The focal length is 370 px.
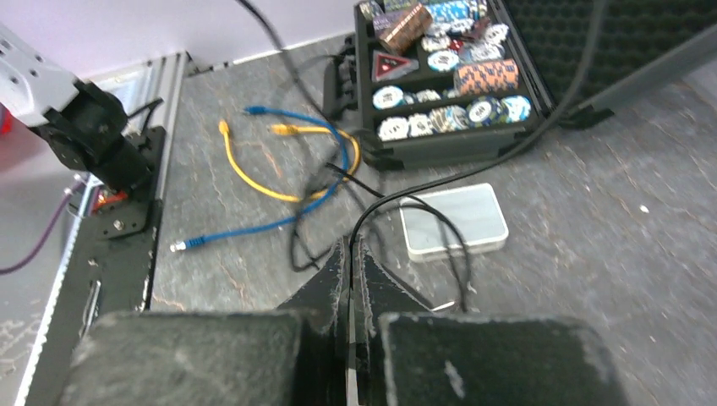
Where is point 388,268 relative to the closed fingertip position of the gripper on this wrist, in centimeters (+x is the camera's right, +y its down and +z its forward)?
(3.6, 5.2, 24.4)

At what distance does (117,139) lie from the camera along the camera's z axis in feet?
1.504

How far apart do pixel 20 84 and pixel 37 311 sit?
0.264 m

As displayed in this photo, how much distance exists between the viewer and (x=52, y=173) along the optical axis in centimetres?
57.1

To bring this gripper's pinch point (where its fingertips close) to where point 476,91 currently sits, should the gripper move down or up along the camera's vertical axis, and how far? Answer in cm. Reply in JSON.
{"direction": "up", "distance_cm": 15.2}

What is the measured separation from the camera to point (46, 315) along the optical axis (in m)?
0.427

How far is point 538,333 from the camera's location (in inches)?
1.29

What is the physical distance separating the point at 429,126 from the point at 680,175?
0.276m

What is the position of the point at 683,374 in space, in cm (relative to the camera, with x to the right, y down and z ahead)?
(26.8, 14.0, 29.8)

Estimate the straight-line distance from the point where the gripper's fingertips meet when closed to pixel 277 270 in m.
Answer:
0.286

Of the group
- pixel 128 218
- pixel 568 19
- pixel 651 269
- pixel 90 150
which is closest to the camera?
pixel 651 269

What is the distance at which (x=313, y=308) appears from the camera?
7.9 centimetres

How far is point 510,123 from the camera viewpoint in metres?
0.408

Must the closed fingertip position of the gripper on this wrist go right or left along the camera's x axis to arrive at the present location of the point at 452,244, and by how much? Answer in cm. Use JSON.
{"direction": "right", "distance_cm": 10.0}

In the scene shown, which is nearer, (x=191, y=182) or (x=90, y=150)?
(x=90, y=150)

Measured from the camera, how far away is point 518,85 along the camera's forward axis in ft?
1.424

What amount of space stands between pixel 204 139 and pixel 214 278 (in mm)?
242

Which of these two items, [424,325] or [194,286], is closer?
[424,325]

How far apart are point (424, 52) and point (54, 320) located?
1.857 ft

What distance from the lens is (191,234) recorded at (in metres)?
0.464

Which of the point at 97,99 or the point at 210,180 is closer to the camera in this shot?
the point at 97,99

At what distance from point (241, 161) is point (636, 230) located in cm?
48.3

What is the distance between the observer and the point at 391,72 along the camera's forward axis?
0.493 meters

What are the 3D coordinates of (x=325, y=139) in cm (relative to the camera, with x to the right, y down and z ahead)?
(-4.4, -9.0, 51.5)

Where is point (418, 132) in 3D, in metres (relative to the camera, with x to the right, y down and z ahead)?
(0.074, -0.086, 0.436)

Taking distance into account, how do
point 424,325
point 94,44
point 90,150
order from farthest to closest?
1. point 94,44
2. point 90,150
3. point 424,325

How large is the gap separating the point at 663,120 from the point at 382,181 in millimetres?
346
